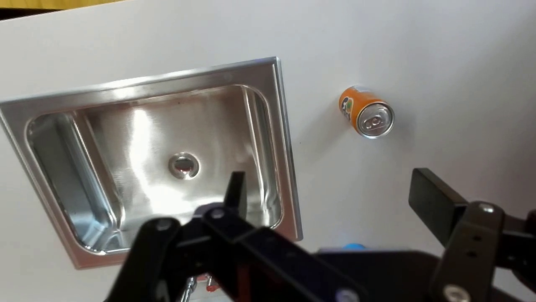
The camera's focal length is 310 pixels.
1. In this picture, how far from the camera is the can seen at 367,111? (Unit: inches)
16.5 in
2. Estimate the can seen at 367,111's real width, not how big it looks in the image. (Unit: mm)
52 mm
